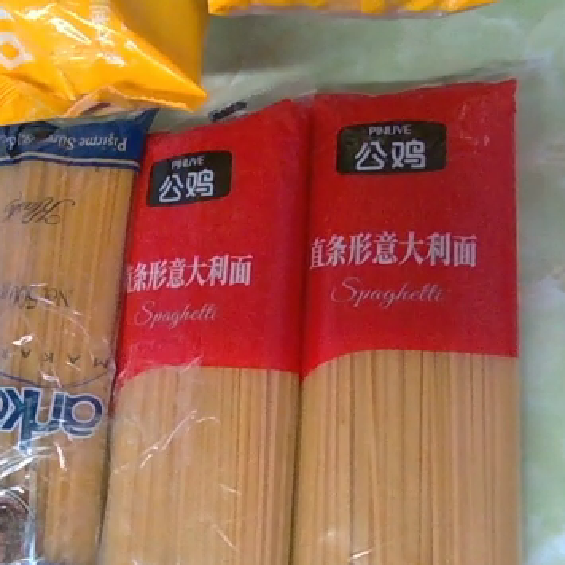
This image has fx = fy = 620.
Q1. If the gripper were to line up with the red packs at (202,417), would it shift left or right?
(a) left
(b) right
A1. a

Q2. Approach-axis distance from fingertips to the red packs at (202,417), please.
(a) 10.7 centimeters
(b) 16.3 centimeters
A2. a

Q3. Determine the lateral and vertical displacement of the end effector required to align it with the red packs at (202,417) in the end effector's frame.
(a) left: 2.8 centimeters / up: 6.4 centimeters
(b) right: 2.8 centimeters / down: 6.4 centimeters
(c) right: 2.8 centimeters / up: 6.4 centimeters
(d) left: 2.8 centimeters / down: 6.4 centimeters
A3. d

